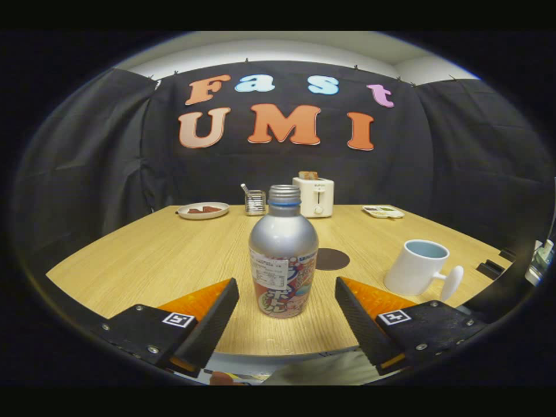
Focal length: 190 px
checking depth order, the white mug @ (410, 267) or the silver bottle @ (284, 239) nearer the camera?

The silver bottle.

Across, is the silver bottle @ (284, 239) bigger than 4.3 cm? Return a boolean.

True

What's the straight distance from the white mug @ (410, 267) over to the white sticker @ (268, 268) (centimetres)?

Around 18.0 cm.

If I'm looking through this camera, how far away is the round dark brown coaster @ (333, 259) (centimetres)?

Around 33.1 cm.

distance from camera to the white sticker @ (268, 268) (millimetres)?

Around 157 mm.

